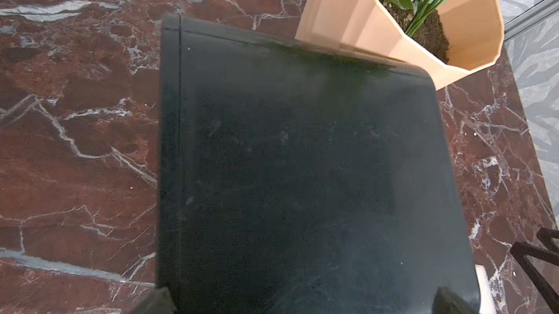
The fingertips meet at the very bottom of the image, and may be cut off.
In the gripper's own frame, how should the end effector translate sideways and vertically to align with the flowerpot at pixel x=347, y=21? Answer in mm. The gripper should go 42 mm right and 80 mm up.
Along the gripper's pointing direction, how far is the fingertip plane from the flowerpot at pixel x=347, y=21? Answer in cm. Close to 19.4 cm.
